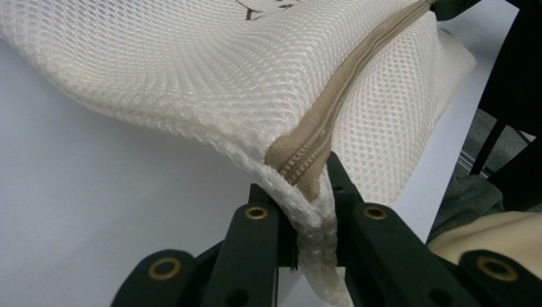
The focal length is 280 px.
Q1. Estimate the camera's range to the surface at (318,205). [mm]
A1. Somewhere near 76 millimeters.

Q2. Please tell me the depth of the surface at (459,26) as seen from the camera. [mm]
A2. The depth is 300 millimeters.

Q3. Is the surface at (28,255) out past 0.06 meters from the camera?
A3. Yes

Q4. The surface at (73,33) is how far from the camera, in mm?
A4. Roughly 115 millimeters from the viewpoint.

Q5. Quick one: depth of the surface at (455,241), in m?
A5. Somewhere near 0.217 meters.

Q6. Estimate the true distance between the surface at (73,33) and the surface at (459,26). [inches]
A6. Roughly 13.9 inches in a straight line.

